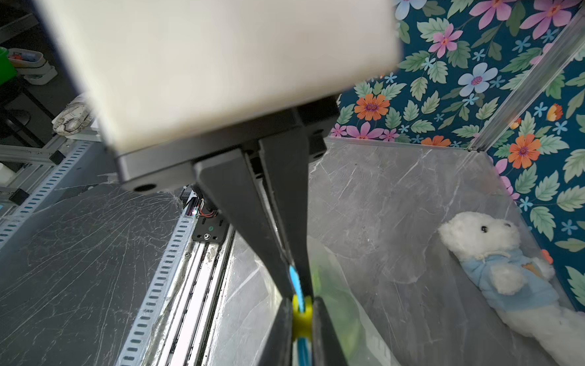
[request] In three-dimensional space, how far apart are the spot at (188,222) and the blue strip seen at (294,277) in mm?
[reply] 502 mm
[request] I want to know how far the spot at (459,286) is from the camera. Report lengths in mm.
[reply] 459 mm
[request] What's the camera depth reading for the blue strip seen at (294,277) in mm?
[reply] 104 mm
[request] Check whether the distance from the camera to the spot at (424,241) exceeds 940 mm. Answer yes or no.
[reply] no
